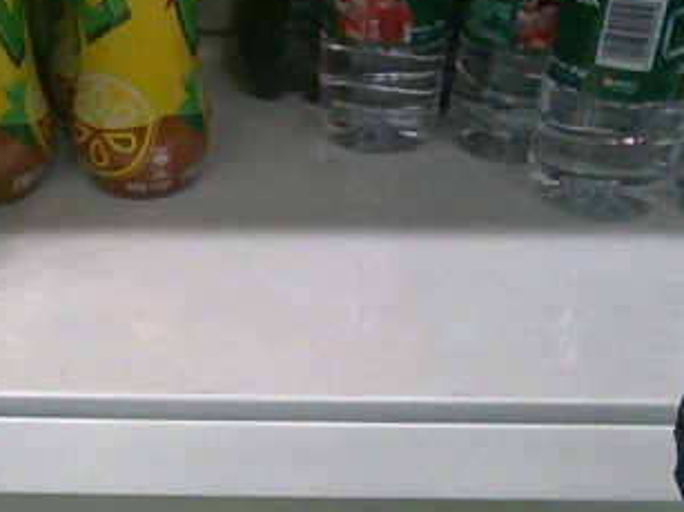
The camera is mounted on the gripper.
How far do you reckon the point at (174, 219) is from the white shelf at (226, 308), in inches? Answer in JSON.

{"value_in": 2.9}

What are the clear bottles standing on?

The clear bottles are standing on a white shelf.

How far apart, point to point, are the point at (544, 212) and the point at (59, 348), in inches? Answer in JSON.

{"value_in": 9.3}

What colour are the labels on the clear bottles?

Mostly green, with some red

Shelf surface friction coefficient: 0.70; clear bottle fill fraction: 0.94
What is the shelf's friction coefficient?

The shelf's friction coefficient is 0.70.

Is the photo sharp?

No, the photo is somewhat soft and grainy.

